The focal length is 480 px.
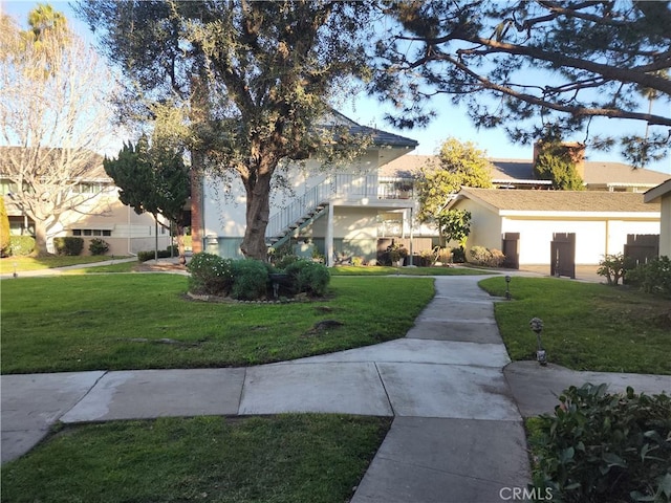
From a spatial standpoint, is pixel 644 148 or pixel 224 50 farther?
pixel 224 50

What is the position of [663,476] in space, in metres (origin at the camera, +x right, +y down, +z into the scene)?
(1.62, 1.11, 2.36)

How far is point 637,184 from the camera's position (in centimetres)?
3641

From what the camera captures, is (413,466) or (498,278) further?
(498,278)

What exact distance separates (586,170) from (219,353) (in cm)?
3871

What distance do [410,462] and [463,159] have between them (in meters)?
30.2

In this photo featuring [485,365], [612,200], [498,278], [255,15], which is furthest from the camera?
[612,200]

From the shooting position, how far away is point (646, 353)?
6.75 m

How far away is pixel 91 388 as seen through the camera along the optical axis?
5070 mm

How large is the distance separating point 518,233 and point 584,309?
47.0 feet

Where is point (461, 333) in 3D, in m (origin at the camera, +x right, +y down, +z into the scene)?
(2.13, 1.39, 8.05)

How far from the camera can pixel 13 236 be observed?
90.2 ft

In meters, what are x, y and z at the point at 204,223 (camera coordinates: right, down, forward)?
(-6.02, -1.28, 22.06)

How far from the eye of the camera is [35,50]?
898 inches

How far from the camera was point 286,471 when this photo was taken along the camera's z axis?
331 centimetres

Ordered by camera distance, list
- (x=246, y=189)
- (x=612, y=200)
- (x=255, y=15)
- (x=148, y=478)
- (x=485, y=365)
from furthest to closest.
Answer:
(x=612, y=200) > (x=246, y=189) > (x=255, y=15) > (x=485, y=365) > (x=148, y=478)

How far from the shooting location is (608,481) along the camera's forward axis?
8.33ft

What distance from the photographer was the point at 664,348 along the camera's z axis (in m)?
7.07

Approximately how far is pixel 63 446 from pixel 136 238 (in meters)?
32.0

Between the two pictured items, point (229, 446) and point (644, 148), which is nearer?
point (229, 446)

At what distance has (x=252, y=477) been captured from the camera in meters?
3.22

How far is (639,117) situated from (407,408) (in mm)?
4279

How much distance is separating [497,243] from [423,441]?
21683 mm
